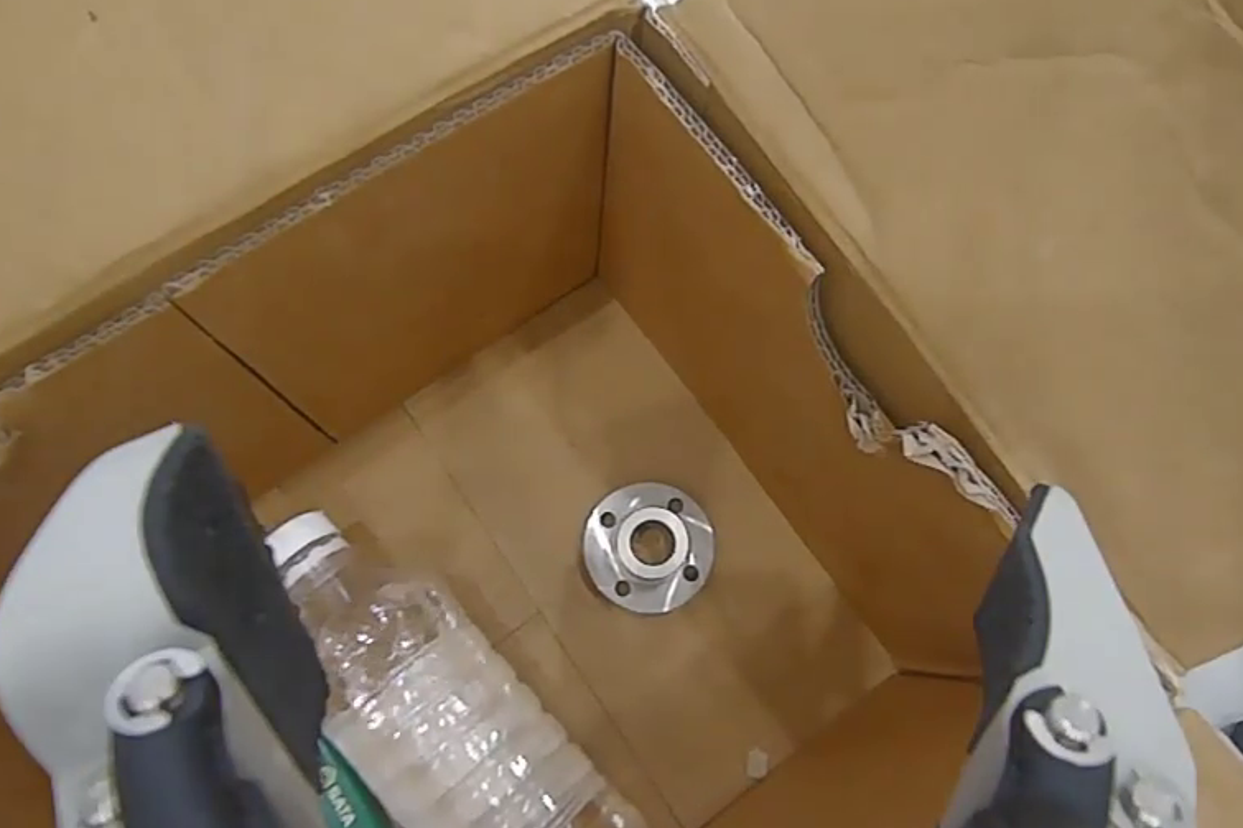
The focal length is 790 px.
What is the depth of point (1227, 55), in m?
0.165
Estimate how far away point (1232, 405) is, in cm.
18.4
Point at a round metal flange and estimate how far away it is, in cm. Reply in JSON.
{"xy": [649, 548], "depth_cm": 34.2}
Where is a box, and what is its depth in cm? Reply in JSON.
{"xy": [1084, 119], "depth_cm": 18.2}
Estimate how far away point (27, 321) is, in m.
0.187
